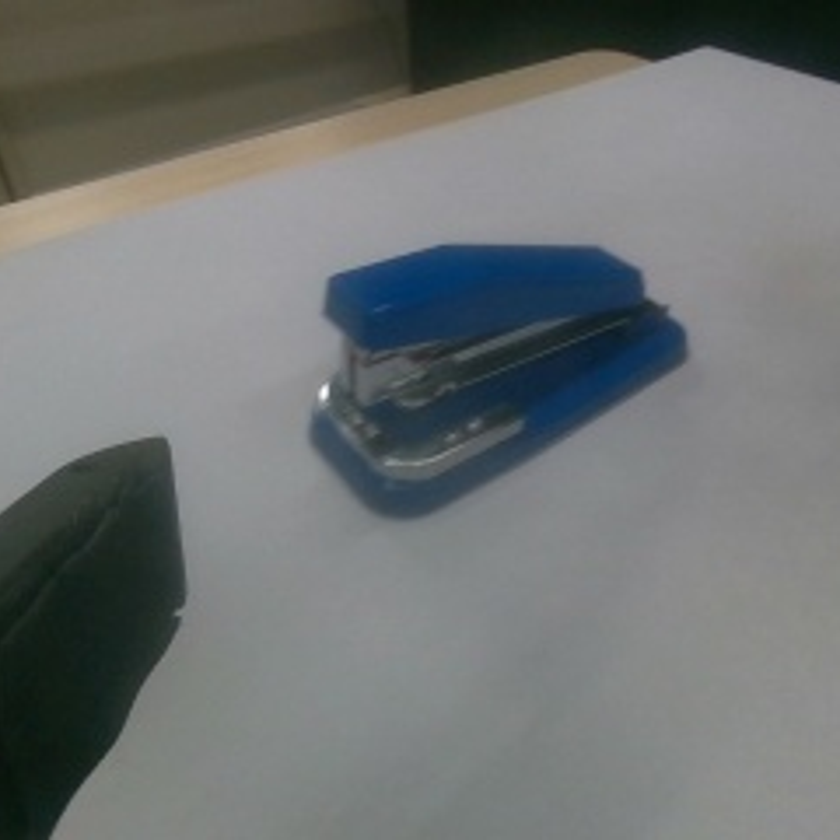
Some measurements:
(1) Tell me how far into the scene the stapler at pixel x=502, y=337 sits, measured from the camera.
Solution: 23.6 cm
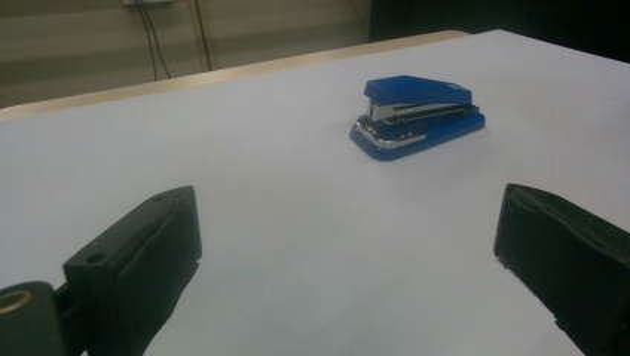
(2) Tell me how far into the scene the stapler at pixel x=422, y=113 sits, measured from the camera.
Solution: 29.2 cm
